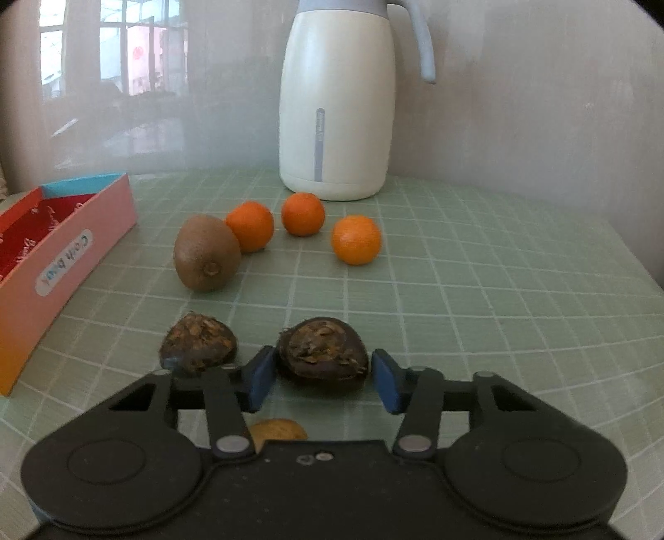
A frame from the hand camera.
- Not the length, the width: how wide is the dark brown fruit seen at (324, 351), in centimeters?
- It measures about 4.2 cm.
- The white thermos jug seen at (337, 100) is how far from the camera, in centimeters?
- The white thermos jug seen at (337, 100) sits about 26.8 cm away.
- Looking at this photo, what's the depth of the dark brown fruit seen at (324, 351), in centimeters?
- Roughly 14.5 cm from the viewpoint.
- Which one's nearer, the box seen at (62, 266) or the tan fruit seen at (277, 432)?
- Should be the tan fruit.
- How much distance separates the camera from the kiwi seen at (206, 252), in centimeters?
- About 18.9 cm.
